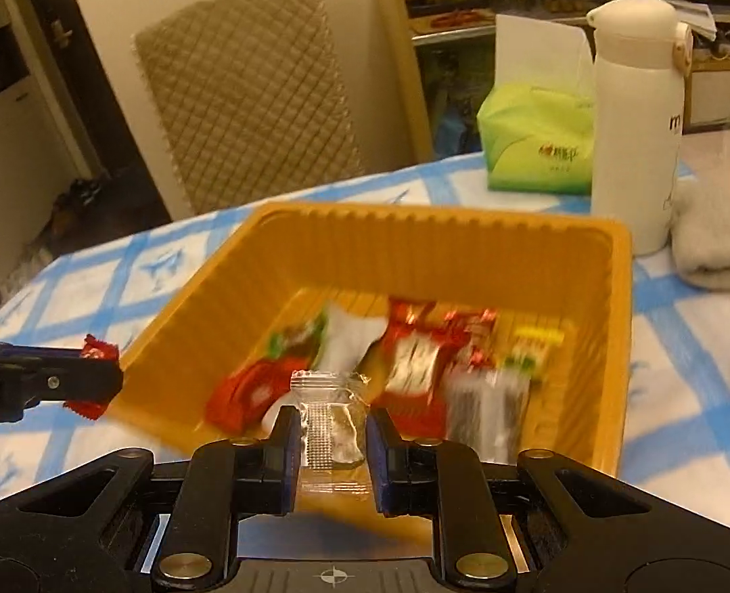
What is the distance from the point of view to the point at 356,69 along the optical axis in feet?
3.902

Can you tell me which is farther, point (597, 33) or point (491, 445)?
point (597, 33)

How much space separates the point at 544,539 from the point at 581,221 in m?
0.257

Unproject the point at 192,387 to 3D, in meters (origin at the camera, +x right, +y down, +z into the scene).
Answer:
(-0.113, 0.060, 0.316)

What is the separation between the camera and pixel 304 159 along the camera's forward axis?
3.635ft

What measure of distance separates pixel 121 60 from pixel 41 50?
6.443 ft

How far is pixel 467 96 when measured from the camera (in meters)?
1.171

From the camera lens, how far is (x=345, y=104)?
3.427ft

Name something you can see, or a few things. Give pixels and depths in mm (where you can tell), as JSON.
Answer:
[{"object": "tray", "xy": [470, 237], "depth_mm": 322}, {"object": "clear packet", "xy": [331, 426]}]

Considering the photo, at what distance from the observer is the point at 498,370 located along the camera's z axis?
28.6cm

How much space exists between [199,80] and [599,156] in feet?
3.003

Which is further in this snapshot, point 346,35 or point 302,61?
point 346,35

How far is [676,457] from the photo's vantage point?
0.744 feet

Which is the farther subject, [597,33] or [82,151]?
[82,151]

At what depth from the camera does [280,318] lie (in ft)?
1.257

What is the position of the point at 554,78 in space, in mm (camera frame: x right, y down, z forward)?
(168, -190, 393)

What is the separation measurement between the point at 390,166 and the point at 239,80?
51.5 centimetres

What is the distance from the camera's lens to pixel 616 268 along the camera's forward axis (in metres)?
0.252
